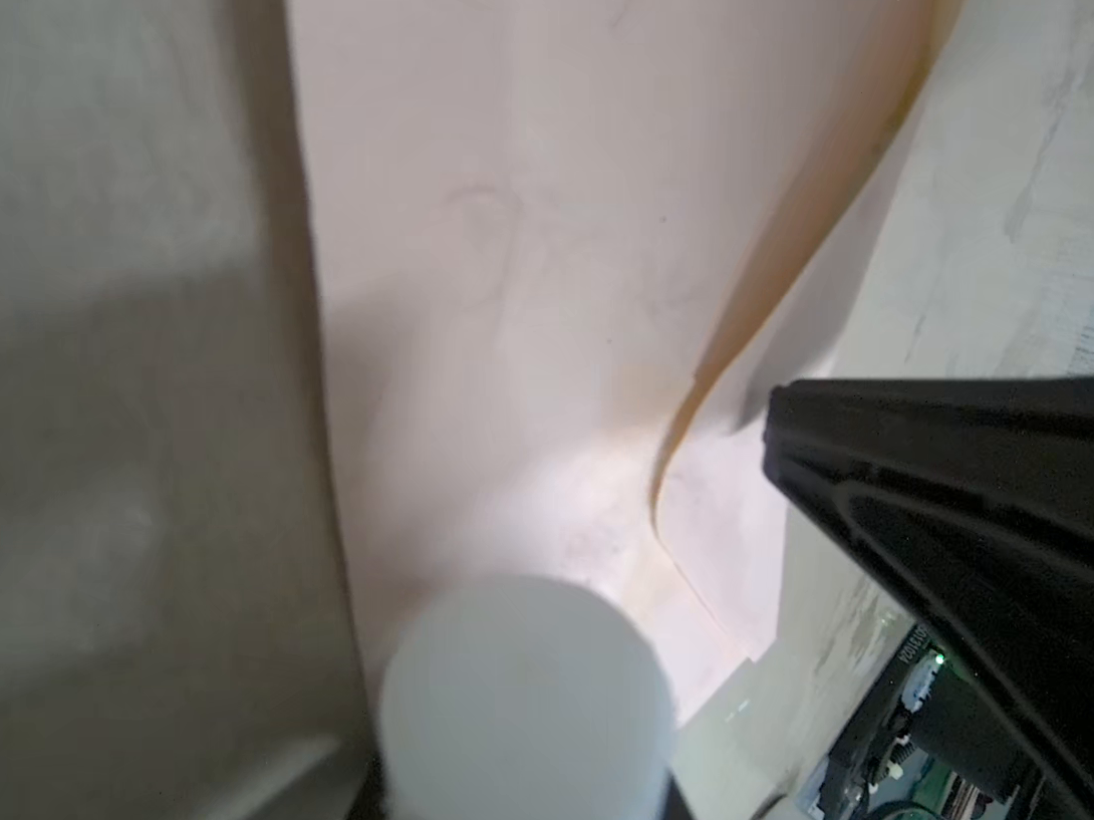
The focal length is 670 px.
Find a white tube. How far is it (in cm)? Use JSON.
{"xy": [575, 771], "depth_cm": 4.9}
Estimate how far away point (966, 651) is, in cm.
9.8
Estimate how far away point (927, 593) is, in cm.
9.8
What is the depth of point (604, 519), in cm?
10.7
